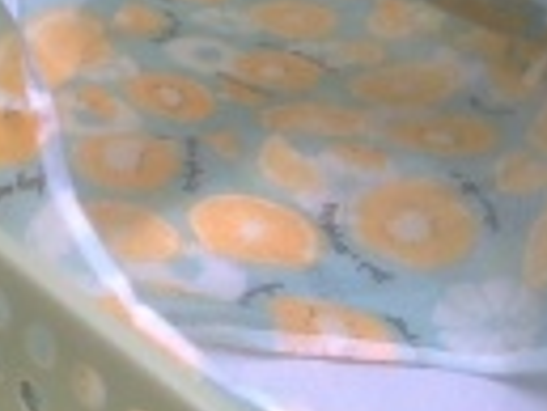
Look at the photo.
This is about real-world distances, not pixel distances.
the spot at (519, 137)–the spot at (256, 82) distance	10.3 cm
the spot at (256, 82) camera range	37.8 cm
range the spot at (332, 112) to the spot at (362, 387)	12.1 cm
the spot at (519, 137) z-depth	38.7 cm
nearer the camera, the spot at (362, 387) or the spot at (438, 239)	the spot at (362, 387)
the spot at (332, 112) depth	38.4 cm
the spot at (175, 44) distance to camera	37.0 cm
